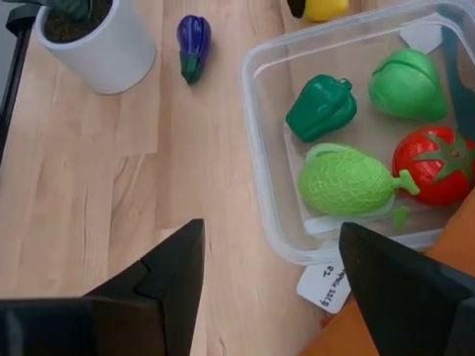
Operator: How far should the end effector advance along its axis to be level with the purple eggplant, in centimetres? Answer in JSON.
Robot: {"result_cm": 25.5}
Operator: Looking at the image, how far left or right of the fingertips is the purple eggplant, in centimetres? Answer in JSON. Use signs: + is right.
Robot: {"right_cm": -5.6}
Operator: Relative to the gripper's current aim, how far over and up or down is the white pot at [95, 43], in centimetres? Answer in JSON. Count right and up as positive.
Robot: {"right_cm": -14.4, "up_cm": 7.2}
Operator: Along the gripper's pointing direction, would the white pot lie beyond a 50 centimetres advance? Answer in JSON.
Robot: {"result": false}
